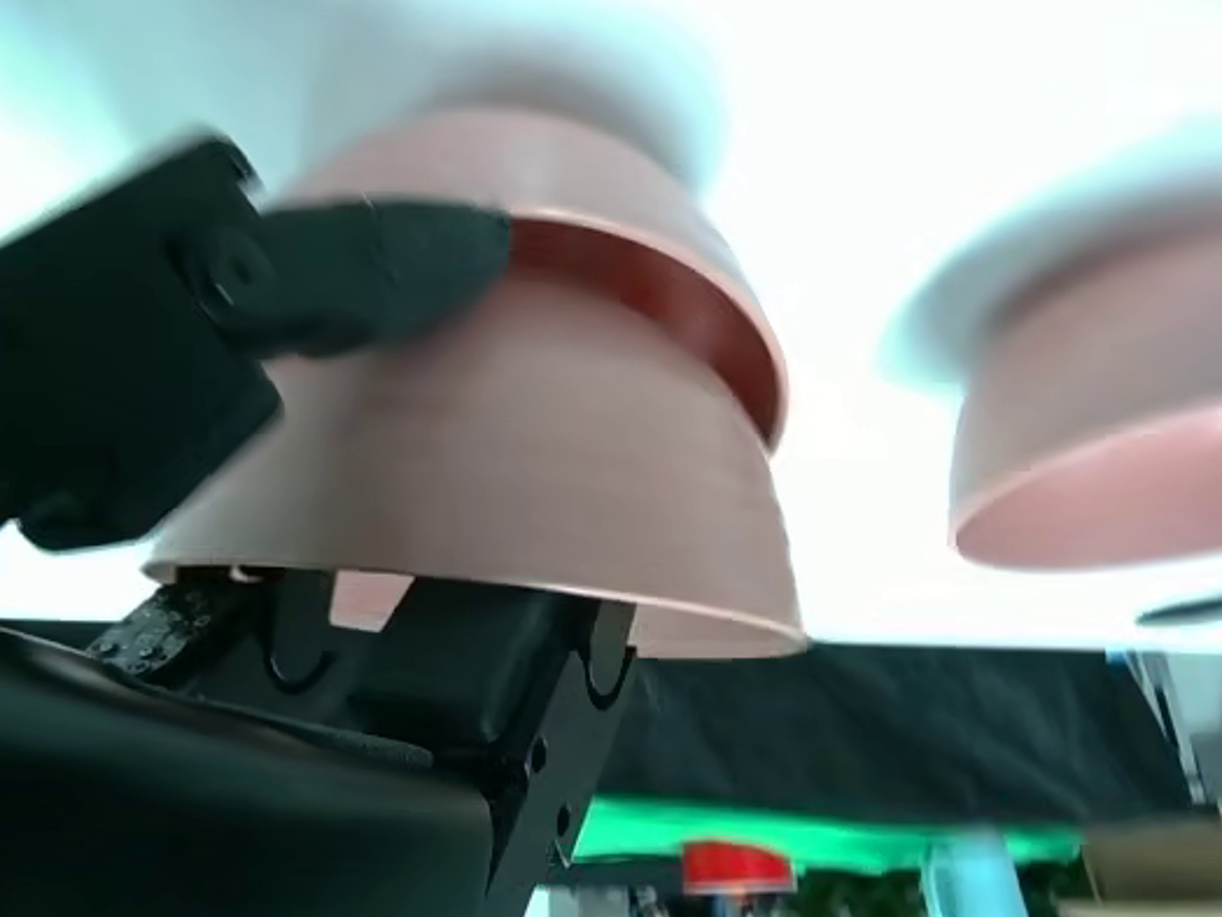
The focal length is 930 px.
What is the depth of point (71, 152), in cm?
19.9
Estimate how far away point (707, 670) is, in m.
0.76
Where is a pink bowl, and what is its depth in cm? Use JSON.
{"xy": [1106, 423], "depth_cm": 18.9}
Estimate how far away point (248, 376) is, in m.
0.09
